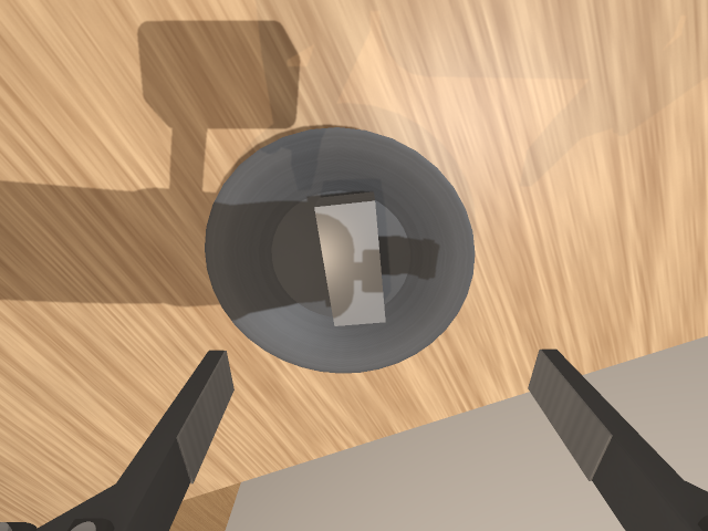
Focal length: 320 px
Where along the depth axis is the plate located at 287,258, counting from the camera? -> 203 millimeters.
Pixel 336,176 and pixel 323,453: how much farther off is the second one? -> 113 millimeters.
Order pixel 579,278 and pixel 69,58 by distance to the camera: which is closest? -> Pixel 69,58.
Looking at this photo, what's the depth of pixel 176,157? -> 182 millimeters.
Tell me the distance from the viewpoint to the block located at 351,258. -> 177 millimeters.
